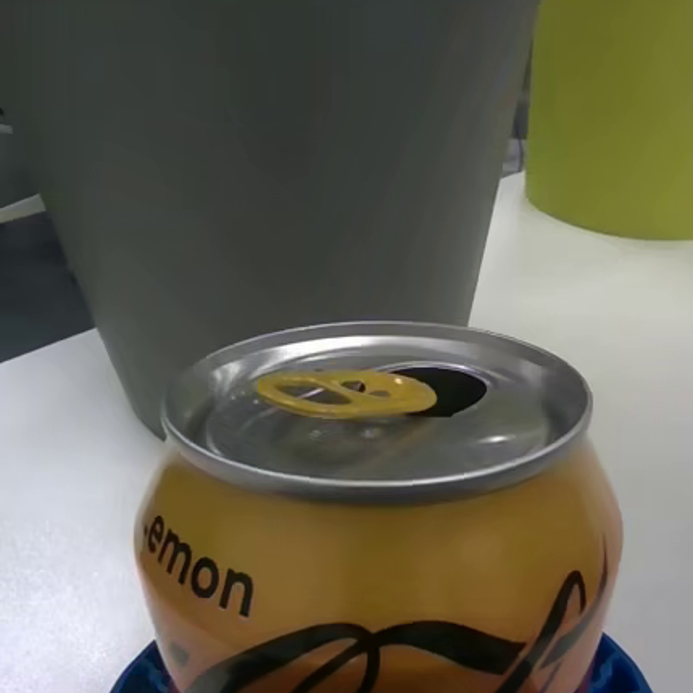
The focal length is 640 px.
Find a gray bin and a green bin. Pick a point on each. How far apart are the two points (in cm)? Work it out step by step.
Gray bin: pixel (273, 144), depth: about 16.8 cm
Green bin: pixel (655, 79), depth: about 36.4 cm
Offset across the image: about 22.4 cm
Depth offset = 36.4 - 16.8 = 19.6 cm
Distance = sqrt(offset across the image^2 + depth offset^2) = sqrt(22.4^2 + 19.6^2) = 29.8 cm
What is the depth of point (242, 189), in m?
0.176
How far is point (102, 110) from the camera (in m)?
0.164
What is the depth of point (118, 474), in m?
0.250
